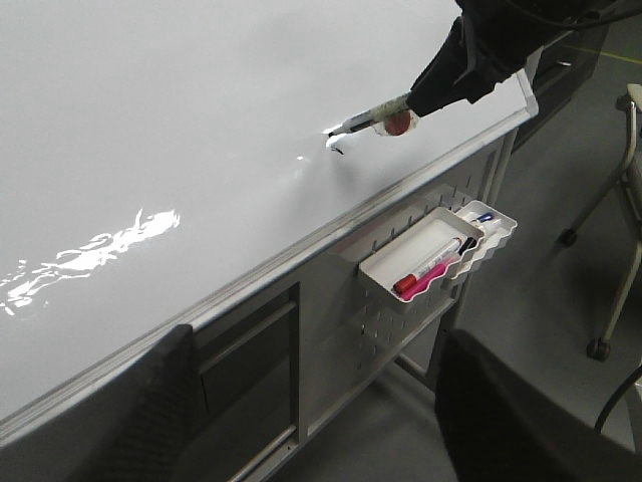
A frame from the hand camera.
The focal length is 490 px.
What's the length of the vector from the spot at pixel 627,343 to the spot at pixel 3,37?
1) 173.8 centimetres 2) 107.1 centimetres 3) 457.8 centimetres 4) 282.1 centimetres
1) 173.8 centimetres
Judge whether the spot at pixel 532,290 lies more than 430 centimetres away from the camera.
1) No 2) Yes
1) No
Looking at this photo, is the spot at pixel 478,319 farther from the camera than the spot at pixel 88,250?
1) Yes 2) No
1) Yes
